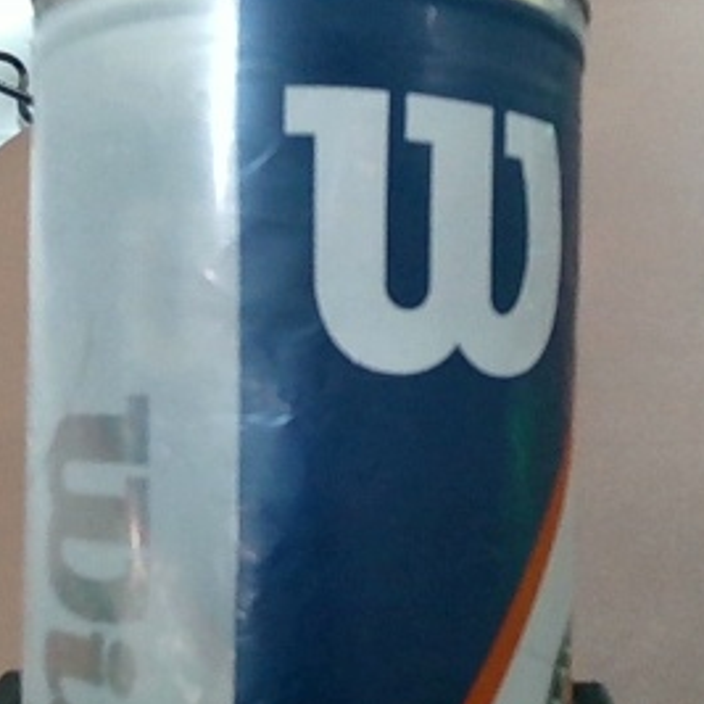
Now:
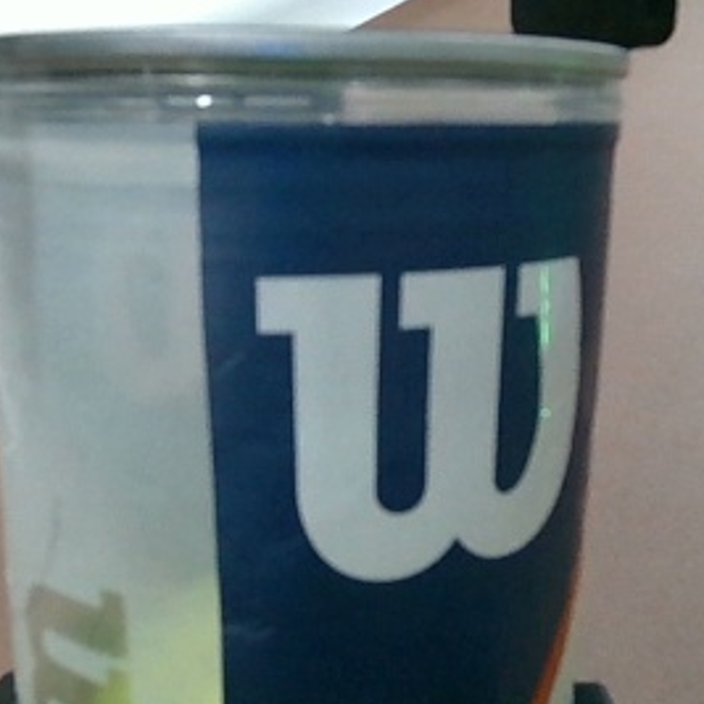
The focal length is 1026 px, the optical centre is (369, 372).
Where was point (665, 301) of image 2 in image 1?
[699, 207]
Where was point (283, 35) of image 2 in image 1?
moved
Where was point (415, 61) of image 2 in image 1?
moved
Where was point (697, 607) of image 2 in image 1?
out of view
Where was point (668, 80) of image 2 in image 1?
out of view
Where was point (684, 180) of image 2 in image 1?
out of view
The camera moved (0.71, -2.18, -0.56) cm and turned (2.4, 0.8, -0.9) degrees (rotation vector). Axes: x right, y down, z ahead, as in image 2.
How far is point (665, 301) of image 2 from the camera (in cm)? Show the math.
In image 1: (699, 207)
Lens distortion: small
With the camera's turn undone = (699, 207) rotated by (-2.4, -0.8, 0.9) degrees = (684, 256)
Shift in y = 256 - 301 = -45 px
Pixels from centre = 256 - 372 = -116 px
Depth = (focal length · move down - pixels from centre · move ahead) / shift = (1026 · (-2.18) - (-116) · (-0.56)) / (-45) = (-2236.68 - 64.96) / (-45) = -2301.64 / (-45) = 51.1 cm
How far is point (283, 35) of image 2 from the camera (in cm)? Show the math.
In image 1: it moved, so can't triangulate
Estimated depth ≈ 8.0 cm
